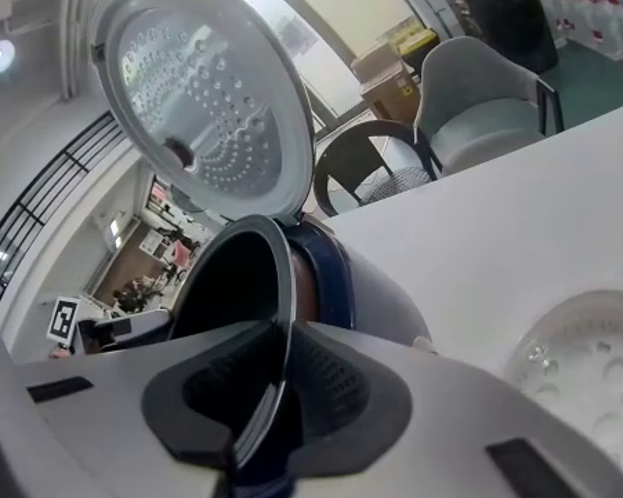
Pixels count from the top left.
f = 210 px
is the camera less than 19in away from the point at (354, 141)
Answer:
No
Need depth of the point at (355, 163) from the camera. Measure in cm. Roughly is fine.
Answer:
110cm
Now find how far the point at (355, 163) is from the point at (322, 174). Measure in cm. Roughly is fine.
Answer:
20cm
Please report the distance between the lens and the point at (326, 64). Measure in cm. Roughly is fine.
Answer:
246cm
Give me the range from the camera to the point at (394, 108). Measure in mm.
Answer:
2010mm
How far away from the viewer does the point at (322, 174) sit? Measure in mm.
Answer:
1086mm
